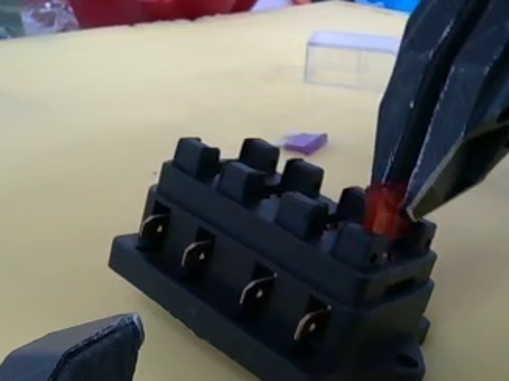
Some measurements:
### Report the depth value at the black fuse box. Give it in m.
0.133 metres

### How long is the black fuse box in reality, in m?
0.075 metres

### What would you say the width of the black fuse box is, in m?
0.040 metres

